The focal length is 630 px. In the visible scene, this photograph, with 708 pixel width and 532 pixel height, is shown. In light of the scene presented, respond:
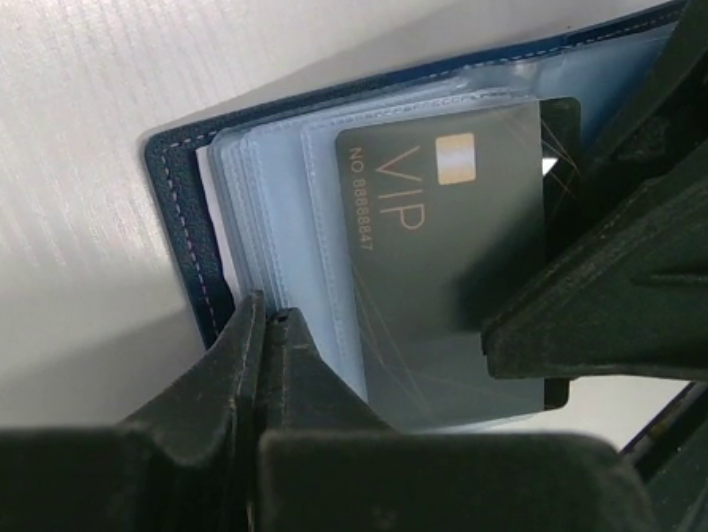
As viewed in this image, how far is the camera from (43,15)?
0.114m

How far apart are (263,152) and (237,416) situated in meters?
0.067

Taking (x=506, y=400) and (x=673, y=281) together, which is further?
(x=506, y=400)

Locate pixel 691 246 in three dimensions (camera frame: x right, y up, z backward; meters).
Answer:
(0.065, 0.004, -0.125)

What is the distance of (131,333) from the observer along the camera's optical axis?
0.453ft

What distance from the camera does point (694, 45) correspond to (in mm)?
130

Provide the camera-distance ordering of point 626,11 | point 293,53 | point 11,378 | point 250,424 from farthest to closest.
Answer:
point 626,11 → point 293,53 → point 11,378 → point 250,424

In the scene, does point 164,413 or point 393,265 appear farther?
point 393,265

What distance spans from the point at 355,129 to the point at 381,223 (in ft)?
0.071

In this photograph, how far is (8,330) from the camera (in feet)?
0.402

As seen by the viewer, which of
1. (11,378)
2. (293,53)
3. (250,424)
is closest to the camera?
(250,424)

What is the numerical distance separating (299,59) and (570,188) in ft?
0.228

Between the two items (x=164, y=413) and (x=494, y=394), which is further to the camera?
(x=494, y=394)

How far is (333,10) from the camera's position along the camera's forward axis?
15.1 cm

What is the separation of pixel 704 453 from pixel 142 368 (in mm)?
298

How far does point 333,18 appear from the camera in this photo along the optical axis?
0.495 ft

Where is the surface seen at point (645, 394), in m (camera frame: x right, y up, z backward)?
(0.126, -0.055, -0.281)

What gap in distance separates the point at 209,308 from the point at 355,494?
120 mm

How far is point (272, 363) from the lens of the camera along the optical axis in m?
0.103

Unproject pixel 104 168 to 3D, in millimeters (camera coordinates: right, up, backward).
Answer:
(-53, 21, -127)

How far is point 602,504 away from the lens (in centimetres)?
3.2

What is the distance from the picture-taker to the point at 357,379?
0.510 ft

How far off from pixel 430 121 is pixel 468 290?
0.041 m
